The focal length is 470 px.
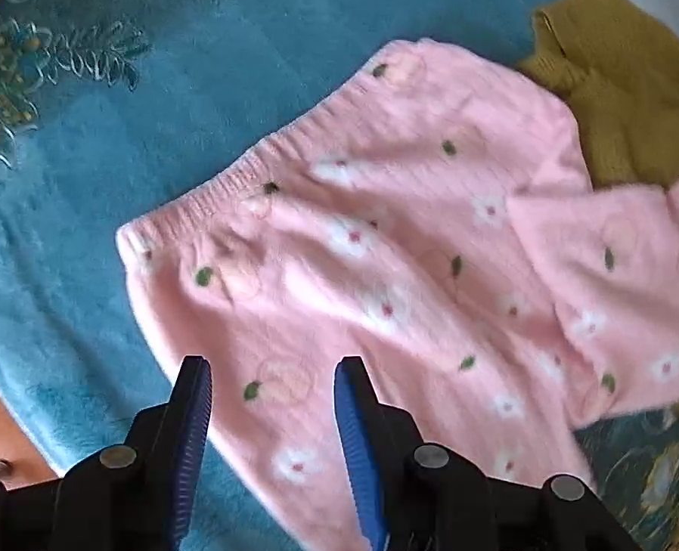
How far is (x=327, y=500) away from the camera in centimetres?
31.3

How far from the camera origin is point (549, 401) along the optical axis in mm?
356

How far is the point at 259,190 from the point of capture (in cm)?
32.7

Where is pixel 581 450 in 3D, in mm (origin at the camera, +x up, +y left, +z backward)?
(-160, -228, -364)

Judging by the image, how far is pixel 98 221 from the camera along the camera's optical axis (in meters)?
0.332

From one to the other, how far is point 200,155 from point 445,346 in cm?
24.1

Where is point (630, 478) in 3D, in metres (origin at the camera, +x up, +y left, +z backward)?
(-0.208, -0.307, -0.376)

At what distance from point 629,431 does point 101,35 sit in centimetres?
63.7

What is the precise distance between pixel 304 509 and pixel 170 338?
160 mm

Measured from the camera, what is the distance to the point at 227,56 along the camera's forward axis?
353mm

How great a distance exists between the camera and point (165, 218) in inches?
12.31

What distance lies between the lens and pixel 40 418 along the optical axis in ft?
0.974

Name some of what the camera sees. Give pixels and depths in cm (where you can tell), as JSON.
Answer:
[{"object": "teal floral blanket", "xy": [158, 110], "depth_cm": 34.4}, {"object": "mustard knit garment", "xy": [649, 103]}]

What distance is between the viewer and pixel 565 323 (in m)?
0.354

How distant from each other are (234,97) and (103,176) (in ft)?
0.414
